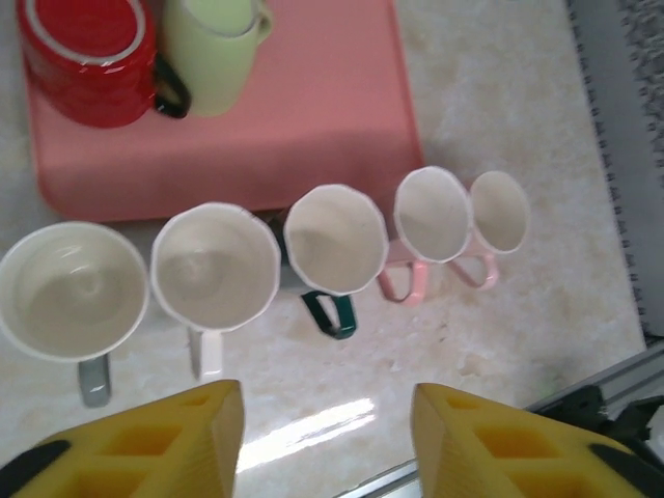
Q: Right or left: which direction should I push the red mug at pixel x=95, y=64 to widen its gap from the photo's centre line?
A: Left
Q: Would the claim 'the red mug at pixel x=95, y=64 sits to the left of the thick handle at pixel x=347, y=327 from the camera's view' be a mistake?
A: No
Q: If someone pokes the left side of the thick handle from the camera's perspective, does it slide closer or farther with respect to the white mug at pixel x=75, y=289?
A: Farther
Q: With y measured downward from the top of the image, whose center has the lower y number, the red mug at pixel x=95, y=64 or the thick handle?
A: The red mug
